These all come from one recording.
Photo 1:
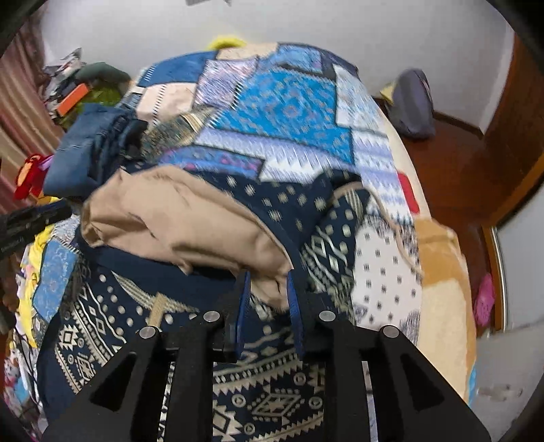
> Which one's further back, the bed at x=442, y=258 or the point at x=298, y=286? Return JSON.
{"value": "bed at x=442, y=258"}
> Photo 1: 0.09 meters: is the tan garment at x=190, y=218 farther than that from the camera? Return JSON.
{"value": true}
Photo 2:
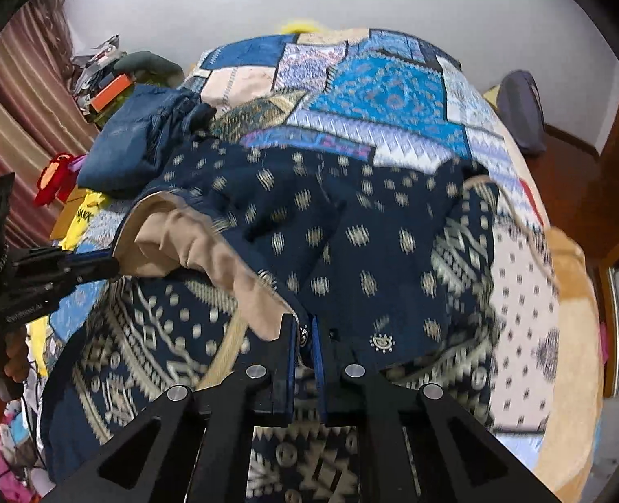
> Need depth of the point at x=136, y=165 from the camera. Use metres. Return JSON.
{"value_m": 0.295}
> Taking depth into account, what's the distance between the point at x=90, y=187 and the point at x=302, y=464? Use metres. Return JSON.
{"value_m": 0.539}
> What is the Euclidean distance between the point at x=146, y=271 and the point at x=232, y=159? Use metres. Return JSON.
{"value_m": 0.136}
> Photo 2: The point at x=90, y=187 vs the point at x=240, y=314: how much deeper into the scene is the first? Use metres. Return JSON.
{"value_m": 0.167}
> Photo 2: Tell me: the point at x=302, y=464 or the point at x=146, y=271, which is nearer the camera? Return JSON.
{"value": "point at x=302, y=464"}
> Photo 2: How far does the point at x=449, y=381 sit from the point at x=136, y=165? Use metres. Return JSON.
{"value_m": 0.444}
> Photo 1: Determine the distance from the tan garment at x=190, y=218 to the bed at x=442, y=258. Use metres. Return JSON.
{"value_m": 0.298}
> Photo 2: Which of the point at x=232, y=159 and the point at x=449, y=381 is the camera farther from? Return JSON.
{"value": "point at x=232, y=159"}
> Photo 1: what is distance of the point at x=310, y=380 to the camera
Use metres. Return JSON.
{"value_m": 0.153}
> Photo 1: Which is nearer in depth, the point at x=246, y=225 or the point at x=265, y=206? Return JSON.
{"value": "point at x=246, y=225"}
